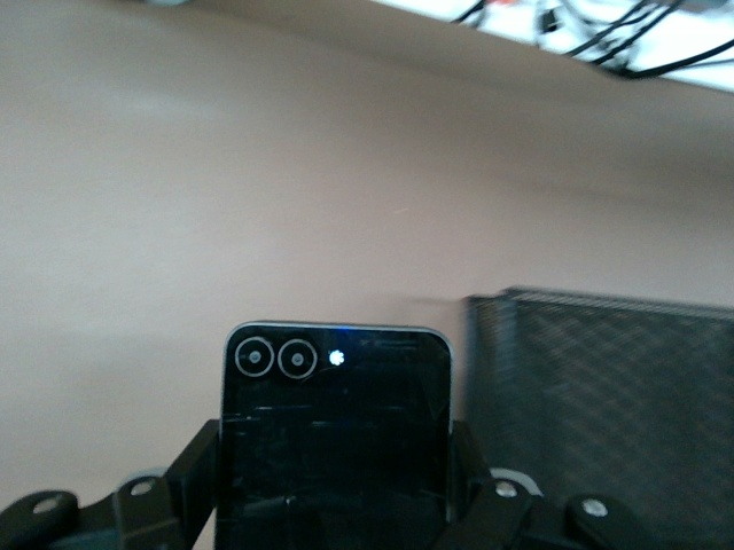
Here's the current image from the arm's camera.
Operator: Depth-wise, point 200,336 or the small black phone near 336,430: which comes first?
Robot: The small black phone near 336,430 is closer to the camera.
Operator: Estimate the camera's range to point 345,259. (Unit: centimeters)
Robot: Looks like 32.3 centimeters.
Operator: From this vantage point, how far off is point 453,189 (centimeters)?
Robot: Approximately 34.3 centimeters.
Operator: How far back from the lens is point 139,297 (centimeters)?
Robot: It's about 29.8 centimeters away.
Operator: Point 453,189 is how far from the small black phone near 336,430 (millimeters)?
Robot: The distance is about 248 millimeters.
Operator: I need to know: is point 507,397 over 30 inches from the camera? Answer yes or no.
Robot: no
